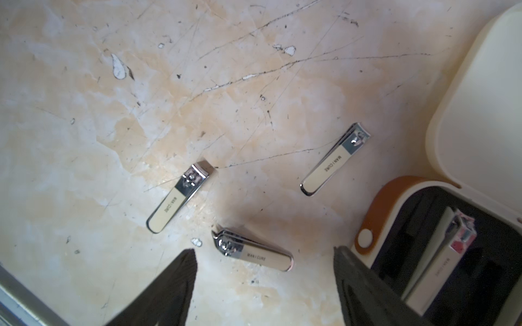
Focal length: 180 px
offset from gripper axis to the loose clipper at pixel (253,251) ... Left by 6 mm; down by 25 mm
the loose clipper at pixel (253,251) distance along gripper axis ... 28 mm
